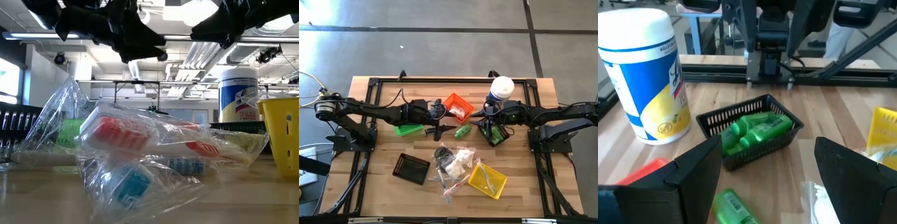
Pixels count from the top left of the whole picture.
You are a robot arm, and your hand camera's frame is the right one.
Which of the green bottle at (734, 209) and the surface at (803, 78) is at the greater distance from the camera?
surface at (803, 78)
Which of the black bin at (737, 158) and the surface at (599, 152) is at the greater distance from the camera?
surface at (599, 152)
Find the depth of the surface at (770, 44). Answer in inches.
18.7
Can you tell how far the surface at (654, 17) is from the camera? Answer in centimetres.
27.9
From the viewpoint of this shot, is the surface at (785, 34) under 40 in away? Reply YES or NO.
YES
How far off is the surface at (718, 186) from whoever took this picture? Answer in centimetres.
30.9
